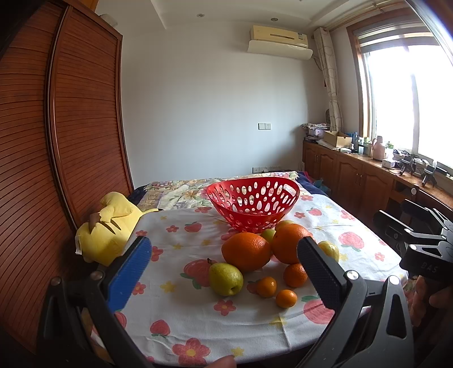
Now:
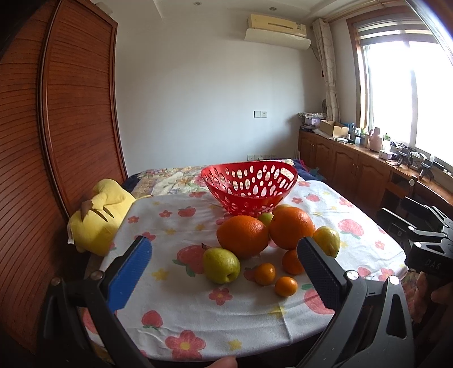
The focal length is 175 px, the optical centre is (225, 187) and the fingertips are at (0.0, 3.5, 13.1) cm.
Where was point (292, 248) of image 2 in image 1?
[293, 263]
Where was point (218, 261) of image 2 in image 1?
[223, 275]
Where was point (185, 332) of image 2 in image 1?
[191, 340]
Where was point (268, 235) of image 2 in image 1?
[270, 251]
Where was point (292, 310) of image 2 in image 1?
[292, 321]
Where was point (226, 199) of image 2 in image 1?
[230, 216]
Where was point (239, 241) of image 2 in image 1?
[243, 256]
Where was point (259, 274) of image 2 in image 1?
[261, 287]
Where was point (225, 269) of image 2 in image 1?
[229, 283]
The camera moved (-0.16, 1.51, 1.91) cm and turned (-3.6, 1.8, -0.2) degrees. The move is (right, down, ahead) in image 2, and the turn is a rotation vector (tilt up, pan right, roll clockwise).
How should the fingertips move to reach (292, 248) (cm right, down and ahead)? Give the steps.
In image 1: (293, 263)
Lens distortion: too large to triangulate
Estimated depth ≈ 27.1 cm
Right of the camera ≈ 11.6 cm
Down from the camera ≈ 10.5 cm
Offset = (right, down, depth) - fingertips = (11.6, 10.5, 27.1) - (0.0, 3.5, 13.1) = (11.6, 7.0, 14.0) cm
Between the fingers? no
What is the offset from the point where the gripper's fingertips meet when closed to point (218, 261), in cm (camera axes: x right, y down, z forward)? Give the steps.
In image 1: (223, 275)
Lens distortion: small
With the camera's turn undone = (223, 275) rotated by (3.6, -1.8, 0.2) degrees = (217, 262)
Shift in x = 217 - 218 = -1 px, too small to triangulate
Estimated depth ≈ 24.2 cm
Right of the camera ≈ -1.0 cm
Down from the camera ≈ 10.9 cm
Offset = (right, down, depth) - fingertips = (-1.0, 10.9, 24.2) - (0.0, 3.5, 13.1) = (-1.0, 7.4, 11.1) cm
Between the fingers? no
